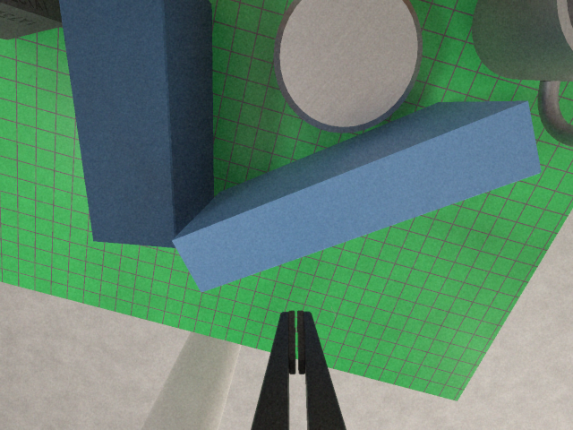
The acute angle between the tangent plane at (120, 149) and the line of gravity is 90 degrees.
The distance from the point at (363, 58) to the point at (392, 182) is 8.3 cm.
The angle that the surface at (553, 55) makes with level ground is 87 degrees.
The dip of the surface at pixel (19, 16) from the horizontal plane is 90 degrees.
